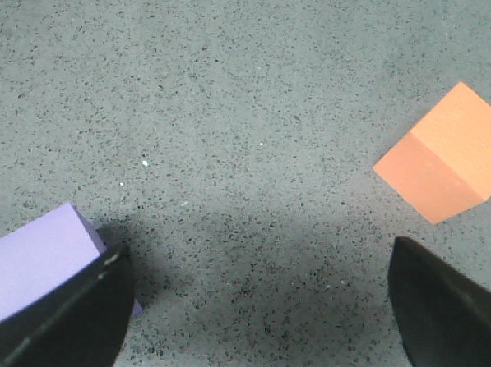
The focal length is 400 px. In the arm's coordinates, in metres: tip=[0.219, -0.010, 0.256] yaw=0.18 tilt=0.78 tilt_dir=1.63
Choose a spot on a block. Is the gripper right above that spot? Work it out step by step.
Block: pixel (44, 252)
Spot straight below the gripper: (242, 309)
Error right in the picture ≈ -0.098 m
Error up in the picture ≈ 0.022 m
Picture right, in the arm's axes = (cos(yaw), sin(yaw)) = (cos(0.18), sin(0.18)) = (0.984, 0.179)
Picture up, in the arm's axes = (-sin(yaw), cos(yaw)) = (-0.179, 0.984)
Move = error right · picture right + error up · picture up = -0.098 · (0.984, 0.179) + 0.022 · (-0.179, 0.984) = (-0.100, 0.004) m
Goal = tip + move = (0.219, -0.010) + (-0.100, 0.004) = (0.119, -0.006) m
Length of the move = √((-0.100)² + 0.004²) = 0.100 m
Lined up (within 0.02 m)? 0.100 ≥ 0.02, so no
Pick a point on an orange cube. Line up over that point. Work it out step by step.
Orange cube: pixel (452, 161)
Spot straight below the gripper: (242, 309)
Error right in the picture ≈ 0.124 m
Error up in the picture ≈ 0.080 m
Picture right, in the arm's axes = (cos(yaw), sin(yaw)) = (cos(0.18), sin(0.18)) = (0.984, 0.179)
Picture up, in the arm's axes = (-sin(yaw), cos(yaw)) = (-0.179, 0.984)
Move = error right · picture right + error up · picture up = 0.124 · (0.984, 0.179) + 0.080 · (-0.179, 0.984) = (0.108, 0.101) m
Goal = tip + move = (0.219, -0.010) + (0.108, 0.101) = (0.327, 0.091) m
Length of the move = √(0.108² + 0.101²) = 0.148 m
Lined up already (within 0.02 m)? 0.148 ≥ 0.02, so no
